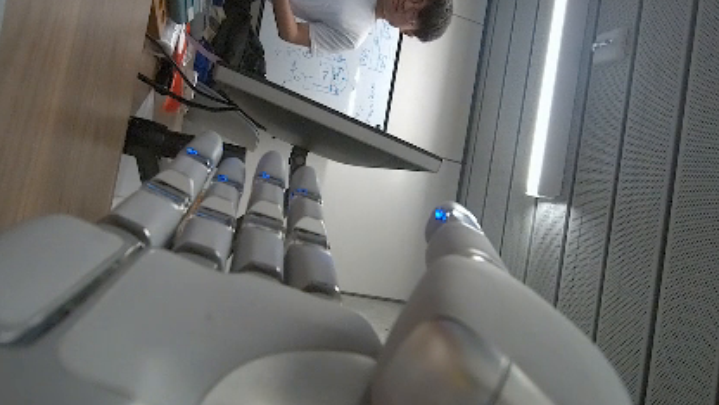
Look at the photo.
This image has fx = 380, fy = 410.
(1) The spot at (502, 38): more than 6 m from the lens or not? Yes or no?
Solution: no
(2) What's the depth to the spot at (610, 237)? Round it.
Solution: 1.6 m.
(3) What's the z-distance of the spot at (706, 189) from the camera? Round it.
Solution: 1.3 m, roughly.
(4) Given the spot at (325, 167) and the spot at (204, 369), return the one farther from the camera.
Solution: The spot at (325, 167) sits farther back.
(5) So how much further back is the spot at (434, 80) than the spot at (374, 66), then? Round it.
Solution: 0.4 m.
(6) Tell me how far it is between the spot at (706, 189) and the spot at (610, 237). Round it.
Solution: About 0.3 m.
